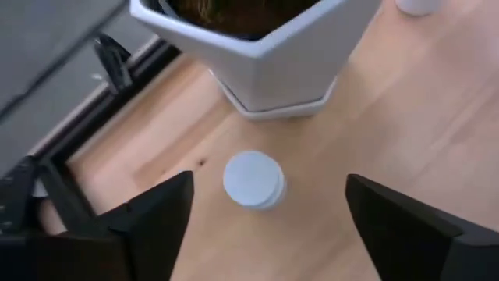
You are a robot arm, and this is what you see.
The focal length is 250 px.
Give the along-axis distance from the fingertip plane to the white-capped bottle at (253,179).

54 millimeters

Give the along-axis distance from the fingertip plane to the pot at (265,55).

22 millimeters

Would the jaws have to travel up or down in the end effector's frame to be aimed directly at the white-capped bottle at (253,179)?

Down

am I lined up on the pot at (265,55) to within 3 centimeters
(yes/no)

No

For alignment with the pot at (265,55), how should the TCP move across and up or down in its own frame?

Left 4 millimeters, then up 54 millimeters

